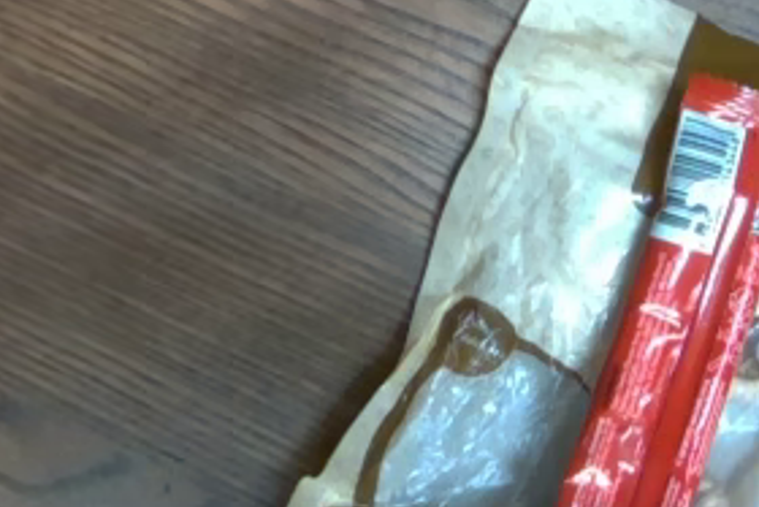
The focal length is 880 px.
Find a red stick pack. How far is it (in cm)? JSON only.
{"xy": [749, 136], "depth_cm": 21.4}
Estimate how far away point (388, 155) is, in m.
0.256
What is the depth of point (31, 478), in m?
0.262
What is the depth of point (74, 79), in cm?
26.2
